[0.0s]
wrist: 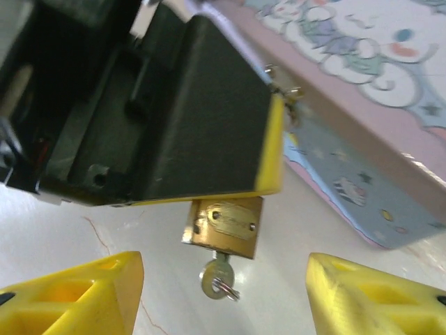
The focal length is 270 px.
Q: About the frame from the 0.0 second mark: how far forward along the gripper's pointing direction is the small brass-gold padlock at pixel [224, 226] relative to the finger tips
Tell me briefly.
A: 10 mm from the fingertips.
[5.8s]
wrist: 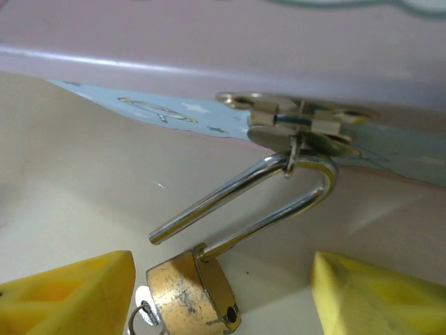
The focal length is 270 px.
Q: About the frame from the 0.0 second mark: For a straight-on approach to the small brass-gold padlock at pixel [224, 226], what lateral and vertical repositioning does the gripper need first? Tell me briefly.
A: Roughly 0 mm to the left and 9 mm up.
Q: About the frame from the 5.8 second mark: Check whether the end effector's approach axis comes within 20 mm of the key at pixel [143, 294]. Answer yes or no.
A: no
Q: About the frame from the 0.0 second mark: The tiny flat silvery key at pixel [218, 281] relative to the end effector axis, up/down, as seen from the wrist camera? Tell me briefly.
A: Looks like 11 mm down.
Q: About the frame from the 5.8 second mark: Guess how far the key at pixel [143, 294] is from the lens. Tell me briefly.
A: 113 mm or so.
